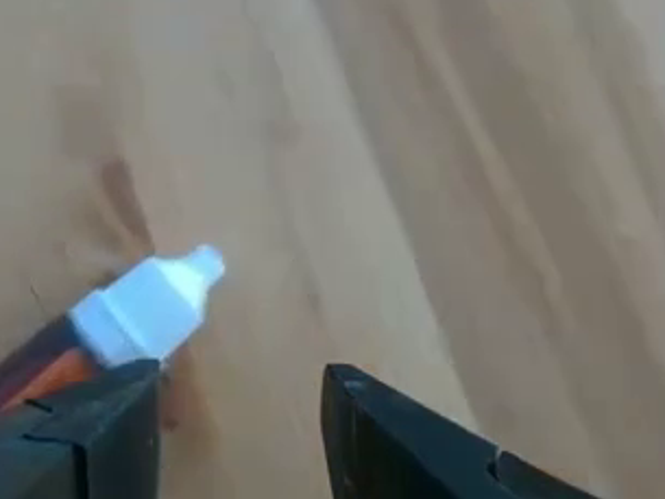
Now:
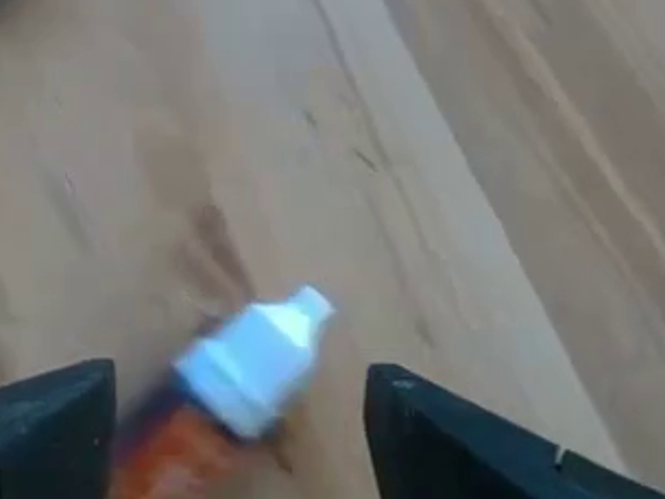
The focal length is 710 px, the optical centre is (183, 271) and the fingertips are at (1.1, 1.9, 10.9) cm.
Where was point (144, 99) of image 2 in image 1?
[63, 50]
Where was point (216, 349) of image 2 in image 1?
[112, 301]
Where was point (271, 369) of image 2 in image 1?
[164, 325]
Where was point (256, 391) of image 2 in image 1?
[143, 340]
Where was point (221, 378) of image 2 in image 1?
[113, 329]
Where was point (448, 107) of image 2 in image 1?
[355, 88]
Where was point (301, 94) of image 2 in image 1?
[220, 63]
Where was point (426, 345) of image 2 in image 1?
[314, 314]
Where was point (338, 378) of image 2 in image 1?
[226, 338]
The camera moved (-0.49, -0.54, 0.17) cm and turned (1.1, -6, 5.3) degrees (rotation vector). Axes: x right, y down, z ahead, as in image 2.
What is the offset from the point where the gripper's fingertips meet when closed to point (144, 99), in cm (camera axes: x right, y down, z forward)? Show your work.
In image 1: (63, 50)
Lens distortion: small
Without the rotation = (63, 50) rotated by (-1.1, 6, -5.3) degrees = (120, 76)
Parallax in x = 120 − 144 = -24 px
Pixels from centre = 120 − 183 = -63 px
Depth = (focal length × move right − pixels from centre × move ahead) ÷ parallax = (710 × (-0.49) − (-63) × 0.17) ÷ (-24) = (-347.9 − (-10.71)) ÷ (-24) = -337.19 ÷ (-24) = 14.0 cm
Right of the camera = (x − centre x) × depth ÷ focal length = (144 − 183) × 14.0 ÷ 710 = -0.8 cm
Down from the camera = (y − centre y) × depth ÷ focal length = (99 − 271) × 14.0 ÷ 710 = -3.4 cm
From the fingertips = (right, down, depth) − fingertips = (-0.8, -3.4, 14.0) − (1.1, 1.9, 10.9) = (-1.9, -5.3, 3.1) cm
Is that point where the fingertips would close? no
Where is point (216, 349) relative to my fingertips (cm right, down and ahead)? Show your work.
In image 1: (112, 301)
Lens distortion: small
Without the rotation = (112, 301) rotated by (-1.1, 6, -5.3) degrees = (190, 317)
Parallax in y = 317 − 349 = -32 px
Pixels from centre = 317 − 271 = 46 px
Depth = (focal length × move down − pixels from centre × move ahead) ÷ parallax = (710 × (-0.54) − 46 × 0.17) ÷ (-32) = (-383.4 − 7.82) ÷ (-32) = -391.22 ÷ (-32) = 12.2 cm
Right of the camera = (x − centre x) × depth ÷ focal length = (216 − 183) × 12.2 ÷ 710 = 0.6 cm
Down from the camera = (y − centre y) × depth ÷ focal length = (349 − 271) × 12.2 ÷ 710 = 1.3 cm
From the fingertips = (right, down, depth) − fingertips = (0.6, 1.3, 12.2) − (1.1, 1.9, 10.9) = (-0.5, -0.6, 1.3) cm
Is that point where the fingertips would close? maybe
